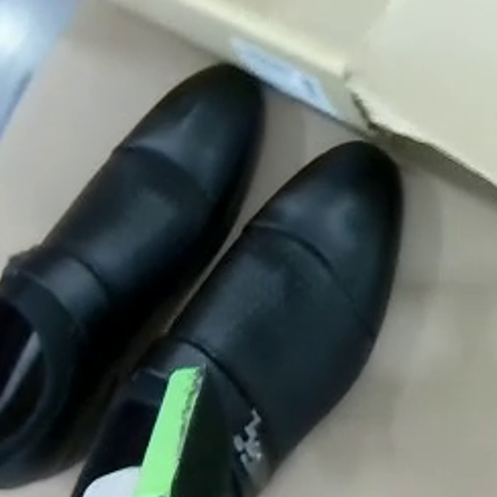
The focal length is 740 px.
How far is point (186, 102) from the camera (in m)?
0.407
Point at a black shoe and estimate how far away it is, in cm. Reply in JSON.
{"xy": [78, 300], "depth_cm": 34.4}
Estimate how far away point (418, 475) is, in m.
0.372
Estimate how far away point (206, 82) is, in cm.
41.2
